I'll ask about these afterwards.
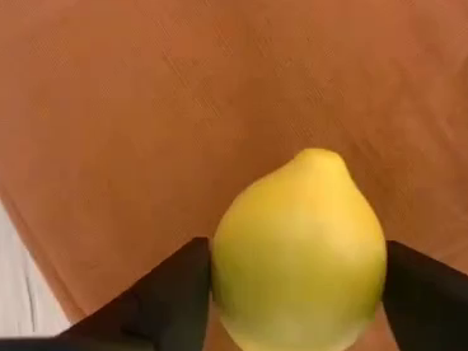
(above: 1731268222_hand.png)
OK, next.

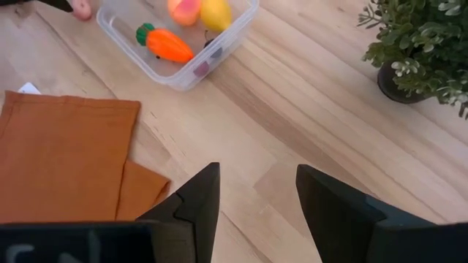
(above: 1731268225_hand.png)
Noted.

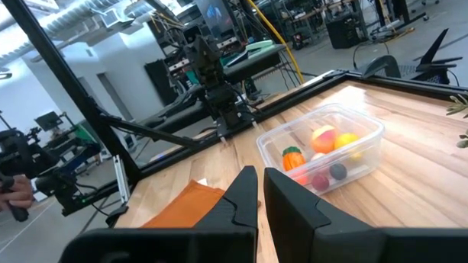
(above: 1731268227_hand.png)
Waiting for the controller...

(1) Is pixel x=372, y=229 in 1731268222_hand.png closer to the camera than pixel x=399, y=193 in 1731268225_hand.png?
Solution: Yes.
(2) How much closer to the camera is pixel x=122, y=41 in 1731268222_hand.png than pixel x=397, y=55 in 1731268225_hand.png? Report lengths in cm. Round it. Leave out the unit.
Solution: 7
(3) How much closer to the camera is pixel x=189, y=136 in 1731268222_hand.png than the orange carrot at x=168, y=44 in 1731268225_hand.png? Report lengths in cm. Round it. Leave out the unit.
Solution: 20
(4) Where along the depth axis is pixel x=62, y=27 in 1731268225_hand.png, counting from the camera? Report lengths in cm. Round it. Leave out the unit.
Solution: 42
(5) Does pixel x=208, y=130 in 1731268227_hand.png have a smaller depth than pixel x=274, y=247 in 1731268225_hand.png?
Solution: No.
